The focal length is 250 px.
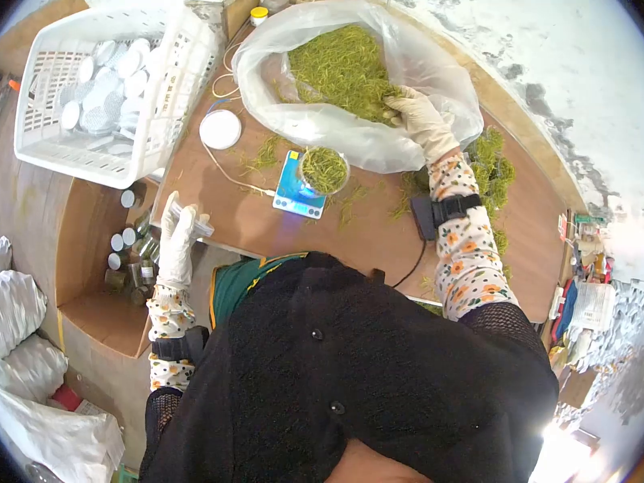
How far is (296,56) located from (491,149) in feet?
1.815

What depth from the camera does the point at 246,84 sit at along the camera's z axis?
1.323 ft

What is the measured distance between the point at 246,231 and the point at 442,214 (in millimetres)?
377

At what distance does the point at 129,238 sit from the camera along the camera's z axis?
0.951 m

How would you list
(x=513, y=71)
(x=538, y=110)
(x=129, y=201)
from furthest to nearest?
(x=129, y=201) → (x=538, y=110) → (x=513, y=71)

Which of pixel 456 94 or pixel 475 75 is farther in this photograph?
pixel 475 75

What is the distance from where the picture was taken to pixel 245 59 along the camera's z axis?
39.0 centimetres

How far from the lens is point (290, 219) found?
20.49 inches

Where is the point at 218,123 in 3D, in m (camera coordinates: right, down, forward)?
(-0.213, -0.242, 0.438)

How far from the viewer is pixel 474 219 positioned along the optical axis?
30.8 cm

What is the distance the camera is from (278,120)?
0.444m

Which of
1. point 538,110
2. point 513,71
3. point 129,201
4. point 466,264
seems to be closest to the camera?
point 466,264

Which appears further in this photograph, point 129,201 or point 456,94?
point 129,201

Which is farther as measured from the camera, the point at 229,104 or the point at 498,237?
the point at 498,237

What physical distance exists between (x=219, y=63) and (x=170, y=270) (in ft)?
1.648

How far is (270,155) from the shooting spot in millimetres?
499

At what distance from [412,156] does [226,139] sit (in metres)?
0.389

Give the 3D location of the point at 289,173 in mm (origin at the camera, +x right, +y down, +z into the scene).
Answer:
(-66, -139, 492)

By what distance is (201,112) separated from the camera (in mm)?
451

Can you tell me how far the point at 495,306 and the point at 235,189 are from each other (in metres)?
0.493

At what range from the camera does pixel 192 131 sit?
17.82 inches

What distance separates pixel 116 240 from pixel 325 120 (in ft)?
3.841

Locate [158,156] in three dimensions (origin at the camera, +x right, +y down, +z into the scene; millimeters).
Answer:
(-336, -174, 407)
